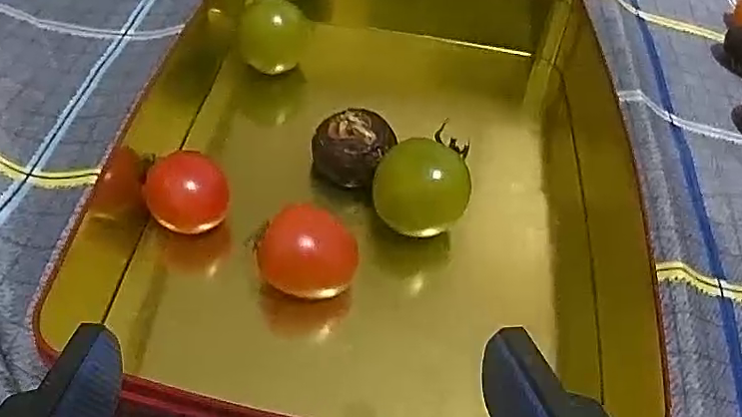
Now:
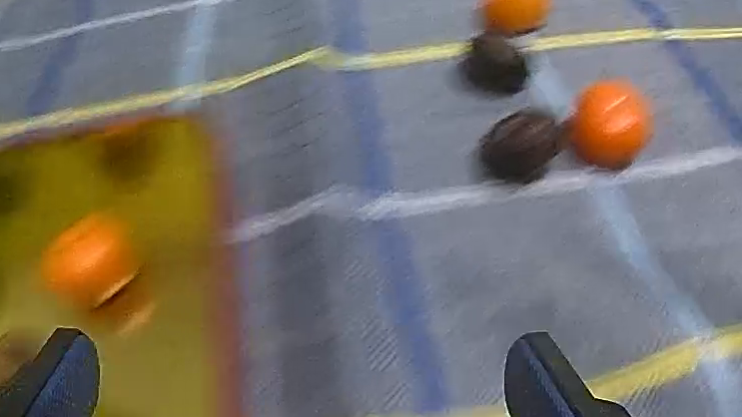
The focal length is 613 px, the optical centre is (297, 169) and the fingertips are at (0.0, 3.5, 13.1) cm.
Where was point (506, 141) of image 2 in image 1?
out of view
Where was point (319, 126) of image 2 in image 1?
[624, 43]
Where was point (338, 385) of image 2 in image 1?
[660, 229]
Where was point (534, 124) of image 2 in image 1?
out of view
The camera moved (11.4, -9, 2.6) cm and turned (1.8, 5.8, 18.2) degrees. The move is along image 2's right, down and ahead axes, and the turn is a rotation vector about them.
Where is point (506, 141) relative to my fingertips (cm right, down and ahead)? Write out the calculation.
Same point in image 1: out of view, so can't triangulate
Estimated depth ≈ 26.3 cm
Right of the camera ≈ 9.3 cm
Down from the camera ≈ -1.2 cm
Offset = (right, down, depth) - fingertips = (9.3, -1.2, 26.3) - (0.0, 3.5, 13.1) = (9.3, -4.7, 13.2) cm
If I closed now, would that point be between the fingertips? no
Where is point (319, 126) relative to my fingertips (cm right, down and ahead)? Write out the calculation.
Same point in image 1: (624, 43)
Lens distortion: too large to triangulate
Estimated depth ≈ 31.0 cm
Right of the camera = (x - centre x) * depth / focal length = (319 - 297) * 31.0 / 613 = 1.1 cm
Down from the camera = (y - centre y) * depth / focal length = (126 - 169) * 31.0 / 613 = -2.2 cm
Offset = (right, down, depth) - fingertips = (1.1, -2.2, 31.0) - (0.0, 3.5, 13.1) = (1.1, -5.7, 17.9) cm
If I closed now, would that point be between the fingertips? no
